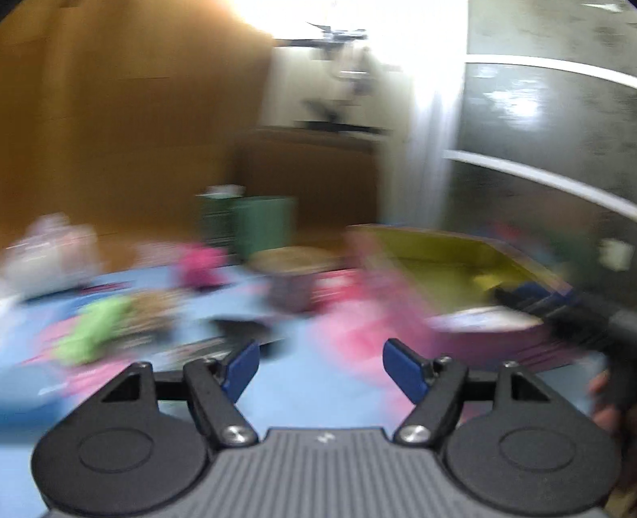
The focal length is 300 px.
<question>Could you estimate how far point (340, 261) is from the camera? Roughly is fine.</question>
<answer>51 cm</answer>
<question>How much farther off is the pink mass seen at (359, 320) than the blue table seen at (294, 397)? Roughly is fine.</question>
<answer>12 cm</answer>
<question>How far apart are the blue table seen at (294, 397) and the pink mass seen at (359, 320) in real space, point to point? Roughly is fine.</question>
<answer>14 cm</answer>
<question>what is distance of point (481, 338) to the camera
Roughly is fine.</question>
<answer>22 cm</answer>
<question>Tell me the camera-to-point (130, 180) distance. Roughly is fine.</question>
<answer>41 cm</answer>
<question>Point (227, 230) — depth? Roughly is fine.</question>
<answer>47 cm</answer>
